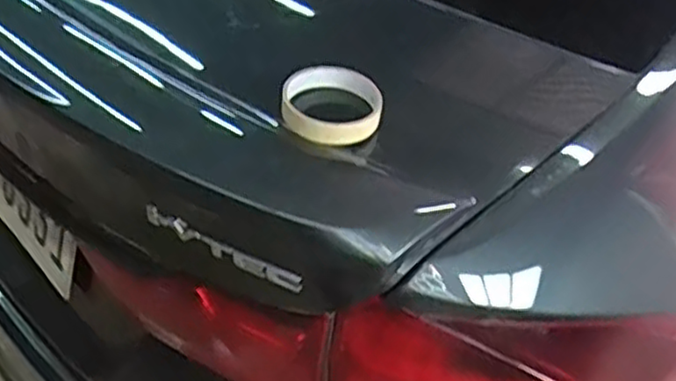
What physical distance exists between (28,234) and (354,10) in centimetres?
105.7

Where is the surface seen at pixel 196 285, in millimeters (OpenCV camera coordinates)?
(-126, 85, 626)

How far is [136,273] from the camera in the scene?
68.4 centimetres

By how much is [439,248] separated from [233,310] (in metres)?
0.197

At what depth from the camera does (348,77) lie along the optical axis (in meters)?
0.606

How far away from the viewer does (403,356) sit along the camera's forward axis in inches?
22.26

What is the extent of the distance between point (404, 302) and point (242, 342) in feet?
0.544

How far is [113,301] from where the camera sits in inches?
30.45

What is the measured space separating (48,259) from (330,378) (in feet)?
1.408

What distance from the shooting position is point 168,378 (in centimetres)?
75.0

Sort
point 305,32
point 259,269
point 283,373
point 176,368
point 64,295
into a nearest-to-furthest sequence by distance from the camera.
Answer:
point 259,269 < point 283,373 < point 176,368 < point 64,295 < point 305,32

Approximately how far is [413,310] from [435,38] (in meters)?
1.361

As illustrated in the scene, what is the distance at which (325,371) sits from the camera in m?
0.608

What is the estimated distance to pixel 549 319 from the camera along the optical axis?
1.863 feet

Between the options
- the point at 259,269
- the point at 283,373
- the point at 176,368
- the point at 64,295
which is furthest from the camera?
the point at 64,295

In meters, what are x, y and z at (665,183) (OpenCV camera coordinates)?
(0.415, -0.008, 0.891)

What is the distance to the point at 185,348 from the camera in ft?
2.251

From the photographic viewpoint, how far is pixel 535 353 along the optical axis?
1.836ft

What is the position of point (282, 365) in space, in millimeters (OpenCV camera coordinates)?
(-49, 155, 622)

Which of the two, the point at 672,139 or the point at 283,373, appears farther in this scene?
the point at 672,139

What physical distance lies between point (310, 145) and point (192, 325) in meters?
0.221

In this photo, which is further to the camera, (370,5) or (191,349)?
(370,5)

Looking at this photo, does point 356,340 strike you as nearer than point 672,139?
Yes
